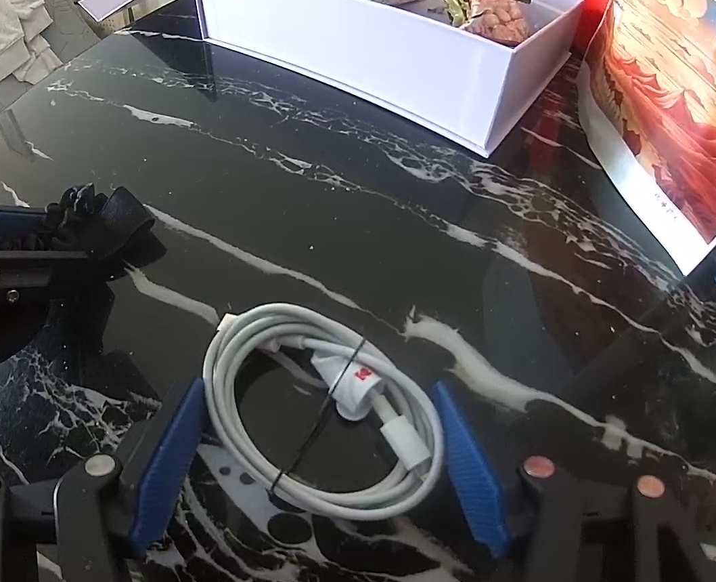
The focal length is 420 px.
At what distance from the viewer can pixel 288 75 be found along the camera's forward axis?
22.9 centimetres

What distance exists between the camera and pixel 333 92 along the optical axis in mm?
221

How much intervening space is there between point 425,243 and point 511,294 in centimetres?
4.0

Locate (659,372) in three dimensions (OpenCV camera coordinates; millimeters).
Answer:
(130, 36, 141)

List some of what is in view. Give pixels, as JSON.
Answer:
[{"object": "coiled white cable", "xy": [320, 412]}]

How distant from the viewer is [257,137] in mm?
194

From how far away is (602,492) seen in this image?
7.2cm

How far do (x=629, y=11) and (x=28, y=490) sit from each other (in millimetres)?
320

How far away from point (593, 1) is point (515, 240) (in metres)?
0.292

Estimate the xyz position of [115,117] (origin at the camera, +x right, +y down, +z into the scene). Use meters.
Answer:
(-0.142, -0.103, 0.200)

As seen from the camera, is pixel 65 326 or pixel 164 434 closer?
pixel 164 434

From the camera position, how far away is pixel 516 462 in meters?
0.081

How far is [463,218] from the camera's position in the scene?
0.574 feet

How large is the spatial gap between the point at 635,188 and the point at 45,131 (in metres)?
0.354

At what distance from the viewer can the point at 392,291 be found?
0.152 m

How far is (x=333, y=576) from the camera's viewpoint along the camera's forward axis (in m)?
0.099

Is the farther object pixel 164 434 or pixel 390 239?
pixel 390 239

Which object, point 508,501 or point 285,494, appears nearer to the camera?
point 508,501
